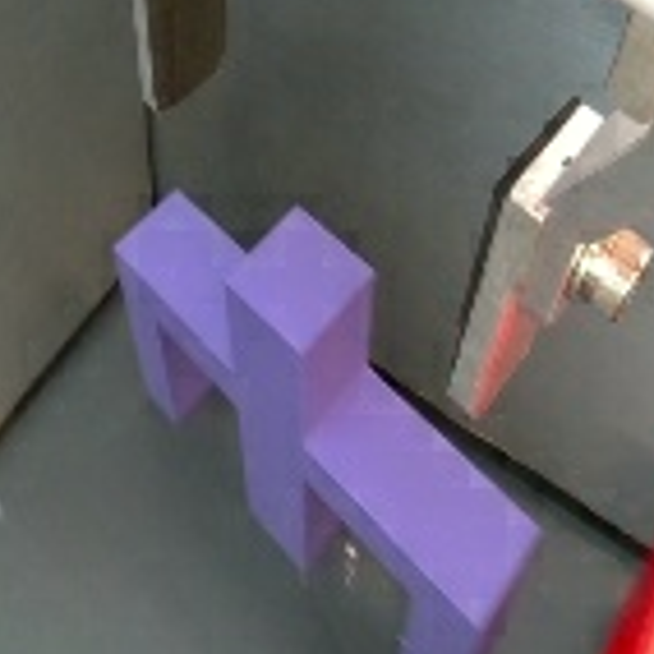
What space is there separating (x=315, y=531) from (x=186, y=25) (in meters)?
0.143

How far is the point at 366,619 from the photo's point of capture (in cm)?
26.0

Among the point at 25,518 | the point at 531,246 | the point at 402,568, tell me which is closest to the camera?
the point at 531,246

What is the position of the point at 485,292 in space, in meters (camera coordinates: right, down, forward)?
(0.027, -0.004, 0.128)

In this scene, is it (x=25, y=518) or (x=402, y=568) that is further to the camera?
(x=25, y=518)

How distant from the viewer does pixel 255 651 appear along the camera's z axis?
0.252 meters

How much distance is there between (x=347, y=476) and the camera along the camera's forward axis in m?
0.210

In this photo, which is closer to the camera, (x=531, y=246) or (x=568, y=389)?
(x=531, y=246)

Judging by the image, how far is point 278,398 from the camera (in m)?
0.213

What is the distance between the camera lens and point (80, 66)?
1.052 ft

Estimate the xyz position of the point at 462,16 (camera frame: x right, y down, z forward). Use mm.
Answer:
(53, -92, 290)

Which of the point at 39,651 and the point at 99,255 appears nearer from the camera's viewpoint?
the point at 39,651

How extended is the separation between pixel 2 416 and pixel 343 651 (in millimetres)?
154

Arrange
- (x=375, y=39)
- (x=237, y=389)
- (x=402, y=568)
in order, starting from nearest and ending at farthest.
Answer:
1. (x=402, y=568)
2. (x=237, y=389)
3. (x=375, y=39)

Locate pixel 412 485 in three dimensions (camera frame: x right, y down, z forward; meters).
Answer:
(0.024, 0.034, 0.209)

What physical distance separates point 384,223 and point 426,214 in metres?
0.017

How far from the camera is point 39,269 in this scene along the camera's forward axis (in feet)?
0.986

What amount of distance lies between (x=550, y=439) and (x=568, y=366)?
0.022 m

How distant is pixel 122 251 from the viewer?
0.829 feet

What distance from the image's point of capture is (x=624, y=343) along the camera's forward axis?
10.63 inches

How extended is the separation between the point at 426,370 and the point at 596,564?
8.3 cm

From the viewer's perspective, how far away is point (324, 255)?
0.207m
